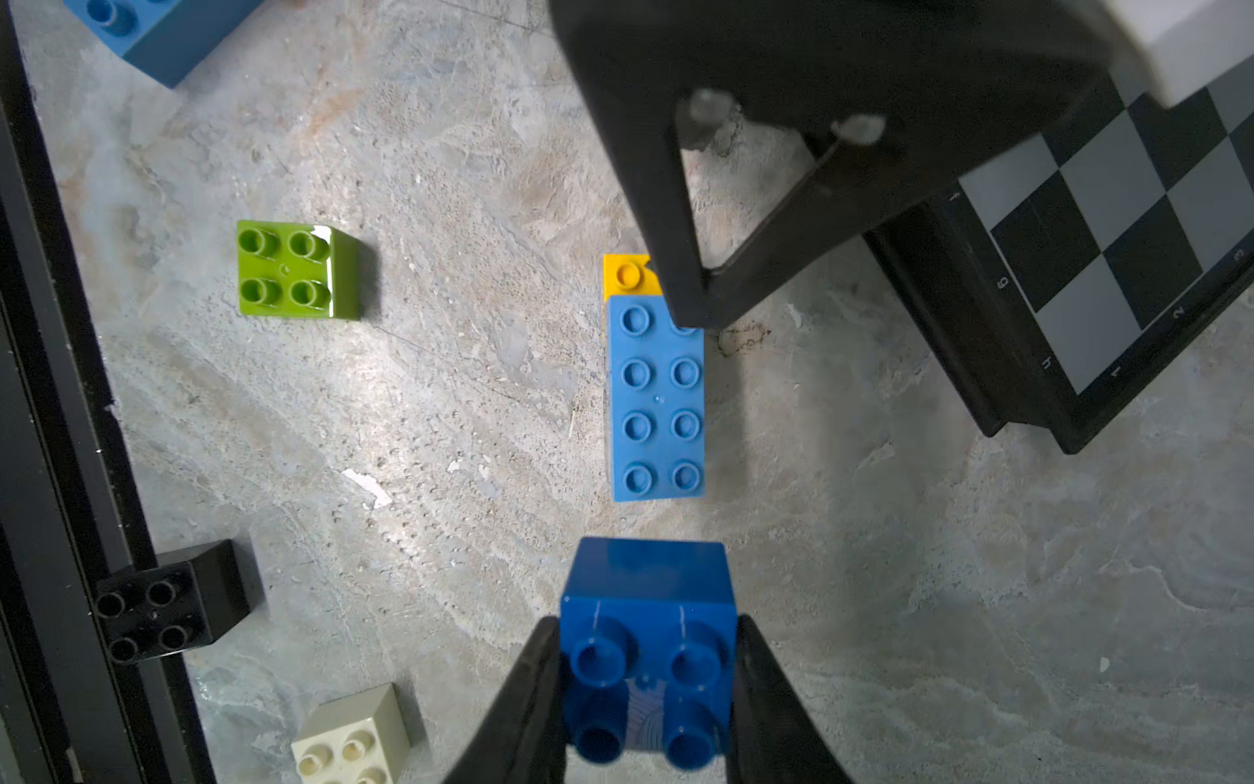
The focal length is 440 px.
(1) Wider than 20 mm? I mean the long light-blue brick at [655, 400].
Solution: Yes.
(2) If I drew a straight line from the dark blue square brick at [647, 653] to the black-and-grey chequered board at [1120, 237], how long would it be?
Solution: 258 mm.
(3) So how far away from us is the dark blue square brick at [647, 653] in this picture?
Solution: 78 mm.
